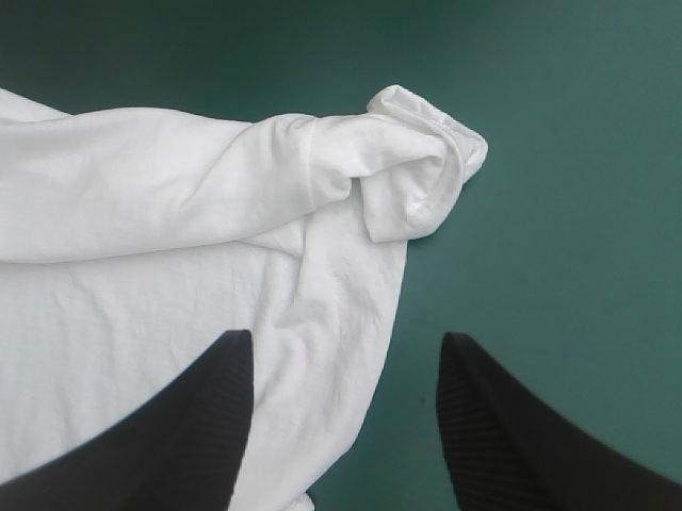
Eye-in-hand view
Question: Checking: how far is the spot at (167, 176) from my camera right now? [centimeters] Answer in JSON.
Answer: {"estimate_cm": 37}

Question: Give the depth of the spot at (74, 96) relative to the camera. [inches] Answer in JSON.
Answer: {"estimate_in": 16}

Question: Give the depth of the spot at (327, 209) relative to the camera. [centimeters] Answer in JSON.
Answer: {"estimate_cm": 37}

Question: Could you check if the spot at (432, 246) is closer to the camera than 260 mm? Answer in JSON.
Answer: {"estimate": false}

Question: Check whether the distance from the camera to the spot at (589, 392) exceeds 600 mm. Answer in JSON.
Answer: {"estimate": false}

